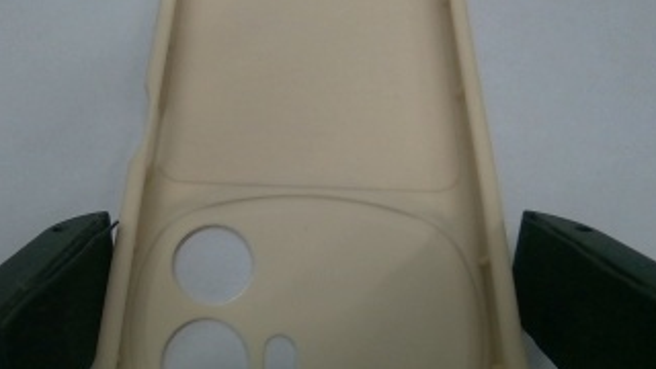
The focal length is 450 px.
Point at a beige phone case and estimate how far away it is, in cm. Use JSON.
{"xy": [316, 154], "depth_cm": 11.0}
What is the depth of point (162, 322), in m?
0.085
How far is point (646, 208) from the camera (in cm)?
10.5
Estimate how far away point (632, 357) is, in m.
0.063
